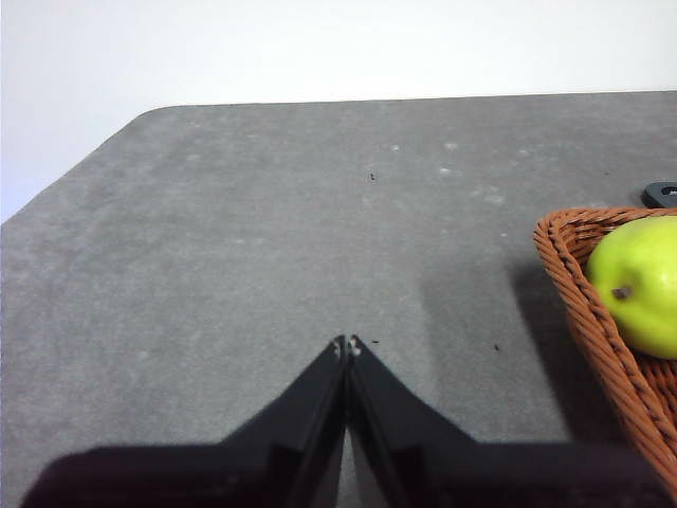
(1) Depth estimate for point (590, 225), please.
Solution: That's 29.3cm.
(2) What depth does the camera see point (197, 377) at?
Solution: The camera is 28.0cm from point (197, 377).
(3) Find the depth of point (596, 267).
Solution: Roughly 24.9cm.
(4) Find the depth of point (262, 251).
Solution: About 39.0cm.
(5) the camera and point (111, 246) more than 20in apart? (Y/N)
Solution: N
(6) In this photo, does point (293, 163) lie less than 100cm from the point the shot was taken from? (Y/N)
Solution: Y
